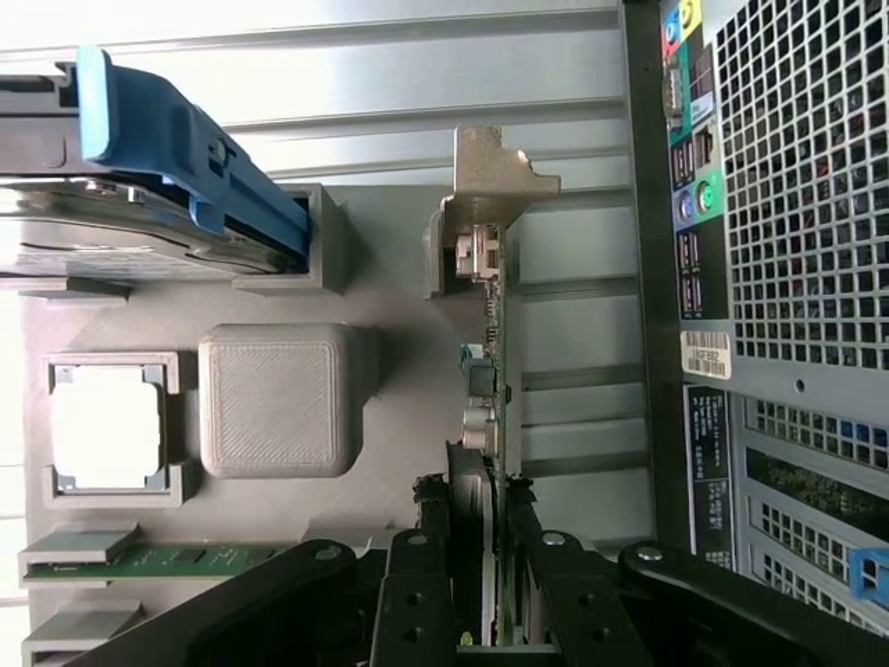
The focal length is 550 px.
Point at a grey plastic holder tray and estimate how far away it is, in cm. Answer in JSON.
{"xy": [278, 403], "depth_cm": 10.0}
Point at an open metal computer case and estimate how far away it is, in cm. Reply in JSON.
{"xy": [806, 209], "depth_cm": 14.9}
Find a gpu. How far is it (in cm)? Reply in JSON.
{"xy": [488, 364], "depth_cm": 16.2}
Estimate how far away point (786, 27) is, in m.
0.15
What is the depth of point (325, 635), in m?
0.10
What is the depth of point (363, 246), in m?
0.24
